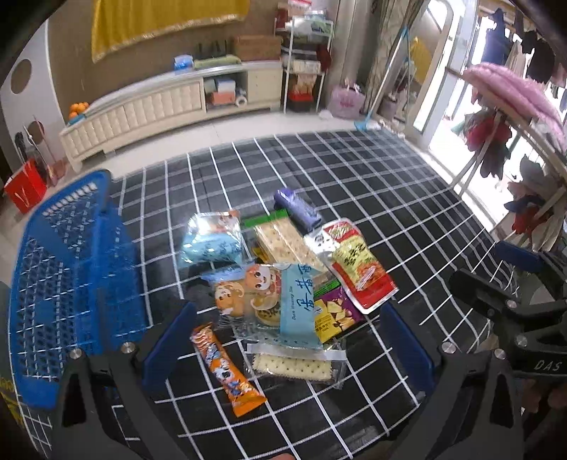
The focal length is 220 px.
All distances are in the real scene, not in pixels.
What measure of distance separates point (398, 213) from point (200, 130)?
4.601 feet

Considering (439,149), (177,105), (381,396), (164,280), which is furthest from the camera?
(439,149)

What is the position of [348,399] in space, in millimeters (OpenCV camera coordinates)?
(68, 181, 186)

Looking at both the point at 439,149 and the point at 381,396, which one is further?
the point at 439,149

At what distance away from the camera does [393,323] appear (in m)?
0.091

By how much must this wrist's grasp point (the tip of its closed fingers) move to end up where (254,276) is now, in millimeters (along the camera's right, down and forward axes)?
(-31, 4, 82)

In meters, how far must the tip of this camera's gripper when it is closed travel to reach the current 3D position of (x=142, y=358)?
0.090

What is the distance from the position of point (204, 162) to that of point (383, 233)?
358 mm

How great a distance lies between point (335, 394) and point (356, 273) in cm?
15.0

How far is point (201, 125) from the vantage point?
1325 millimetres

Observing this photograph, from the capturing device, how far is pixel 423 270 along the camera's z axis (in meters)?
0.292

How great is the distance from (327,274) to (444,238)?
260mm

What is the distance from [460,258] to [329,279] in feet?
0.903

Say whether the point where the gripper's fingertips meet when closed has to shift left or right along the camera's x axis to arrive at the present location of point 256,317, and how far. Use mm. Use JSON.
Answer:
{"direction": "left", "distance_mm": 31}

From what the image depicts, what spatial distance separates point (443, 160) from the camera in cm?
141.8

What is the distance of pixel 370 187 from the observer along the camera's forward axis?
39.1 centimetres

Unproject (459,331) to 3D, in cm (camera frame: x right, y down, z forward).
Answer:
(26.2, 14.3, 23.0)

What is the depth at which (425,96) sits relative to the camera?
1.192 metres

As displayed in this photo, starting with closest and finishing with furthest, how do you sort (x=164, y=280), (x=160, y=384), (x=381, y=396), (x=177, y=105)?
(x=160, y=384)
(x=381, y=396)
(x=164, y=280)
(x=177, y=105)

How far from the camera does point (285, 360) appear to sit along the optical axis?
199 mm

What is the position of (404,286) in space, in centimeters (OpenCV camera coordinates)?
(16.8, 7.0, 27.5)

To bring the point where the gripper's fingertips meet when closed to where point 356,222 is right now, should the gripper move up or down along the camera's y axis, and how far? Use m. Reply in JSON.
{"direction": "up", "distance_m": 0.060}

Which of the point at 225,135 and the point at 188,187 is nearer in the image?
the point at 188,187

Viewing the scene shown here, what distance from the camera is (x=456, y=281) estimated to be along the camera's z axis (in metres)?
0.102

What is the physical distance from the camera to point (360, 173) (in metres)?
0.414

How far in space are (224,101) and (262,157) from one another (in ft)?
4.128

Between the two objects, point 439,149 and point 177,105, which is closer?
point 177,105
